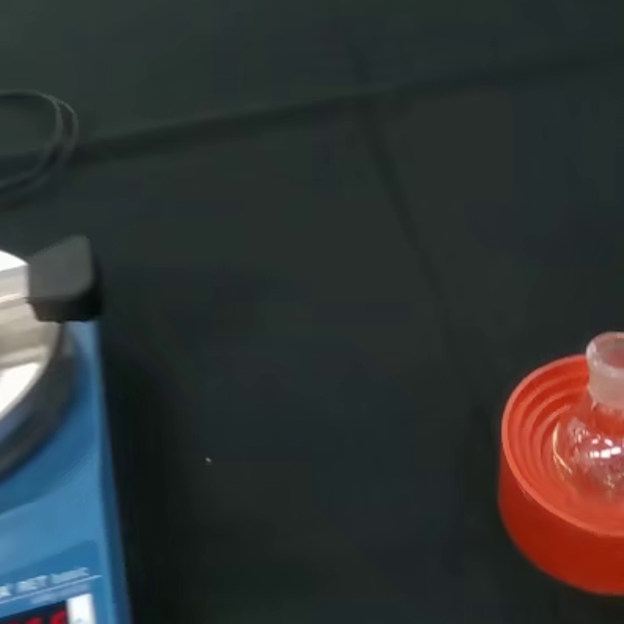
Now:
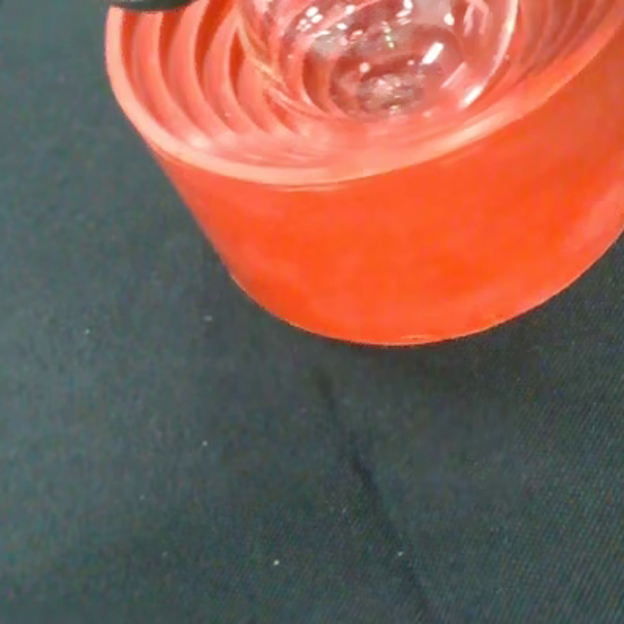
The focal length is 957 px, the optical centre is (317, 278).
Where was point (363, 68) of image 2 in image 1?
[603, 477]
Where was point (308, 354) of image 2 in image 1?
[546, 584]
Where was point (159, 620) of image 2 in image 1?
out of view
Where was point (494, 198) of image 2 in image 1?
out of view
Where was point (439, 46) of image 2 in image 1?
out of view
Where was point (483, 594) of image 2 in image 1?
out of view
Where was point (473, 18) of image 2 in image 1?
out of view
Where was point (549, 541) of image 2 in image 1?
out of view
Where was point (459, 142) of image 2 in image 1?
out of view
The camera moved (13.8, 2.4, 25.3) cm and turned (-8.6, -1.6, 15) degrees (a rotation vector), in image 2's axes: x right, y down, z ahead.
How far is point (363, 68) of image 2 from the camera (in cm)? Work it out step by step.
In image 1: (603, 477)
Lens distortion: small
With the camera's turn undone = (603, 477) rotated by (8.6, 1.6, -15) degrees = (651, 250)
Shift in x = 651 - 363 = 288 px
Pixels from centre = 651 - 317 = 334 px
Depth = (focal length × move right - pixels from centre × move ahead) / shift = (957 × 13.8 - 334 × 25.3) / 288 = (13206.6 - 8450.2) / 288 = 4756.4 / 288 = 16.5 cm
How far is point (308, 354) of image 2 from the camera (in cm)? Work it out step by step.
In image 1: (546, 584)
Lens distortion: small
With the camera's turn undone = (546, 584) rotated by (8.6, 1.6, -15) degrees = (618, 365)
Shift in x = 618 - 308 = 310 px
Pixels from centre = 618 - 317 = 301 px
Depth = (focal length × move right - pixels from centre × move ahead) / shift = (957 × 13.8 - 301 × 25.3) / 310 = (13206.6 - 7615.3) / 310 = 5591.3 / 310 = 18.0 cm
